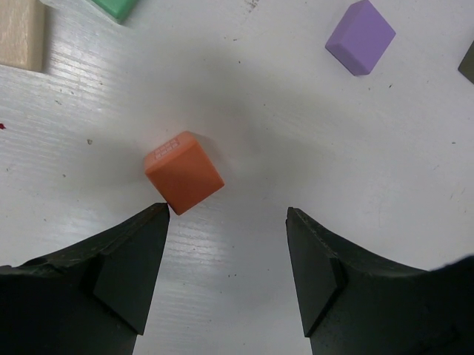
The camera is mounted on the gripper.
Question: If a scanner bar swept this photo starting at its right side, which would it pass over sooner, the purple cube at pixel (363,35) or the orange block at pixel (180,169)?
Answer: the purple cube

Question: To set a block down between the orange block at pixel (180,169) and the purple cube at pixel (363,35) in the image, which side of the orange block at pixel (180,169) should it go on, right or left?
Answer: right

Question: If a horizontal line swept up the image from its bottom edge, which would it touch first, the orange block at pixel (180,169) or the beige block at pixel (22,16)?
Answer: the orange block

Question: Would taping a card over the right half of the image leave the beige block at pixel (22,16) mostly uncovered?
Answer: yes

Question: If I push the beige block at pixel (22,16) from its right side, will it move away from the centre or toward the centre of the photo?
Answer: away from the centre

